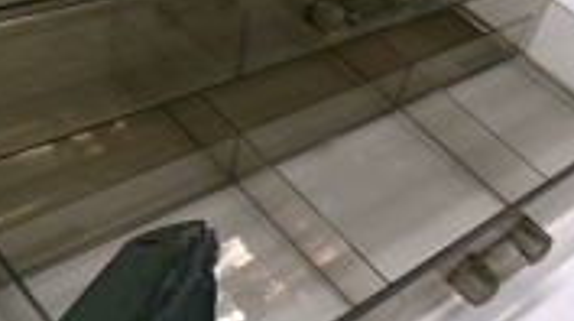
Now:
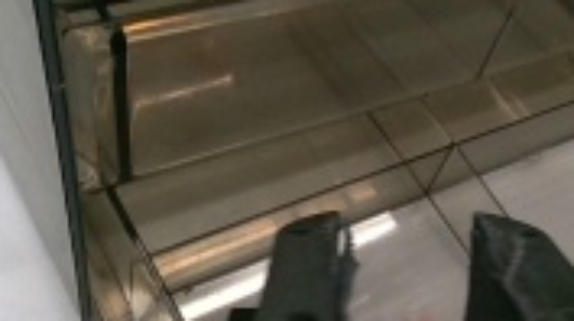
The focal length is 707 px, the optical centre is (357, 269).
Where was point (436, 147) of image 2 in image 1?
[225, 136]
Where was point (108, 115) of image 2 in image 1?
out of view
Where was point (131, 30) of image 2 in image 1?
out of view
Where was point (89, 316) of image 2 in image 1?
out of view
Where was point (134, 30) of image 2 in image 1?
out of view
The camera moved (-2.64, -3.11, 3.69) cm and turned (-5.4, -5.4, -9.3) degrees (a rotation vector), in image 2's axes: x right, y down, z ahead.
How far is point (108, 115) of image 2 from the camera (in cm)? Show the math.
Match in image 1: out of view, so can't triangulate
Depth ≈ 9.2 cm
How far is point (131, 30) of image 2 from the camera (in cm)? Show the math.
Match in image 1: out of view, so can't triangulate
Depth ≈ 8.3 cm
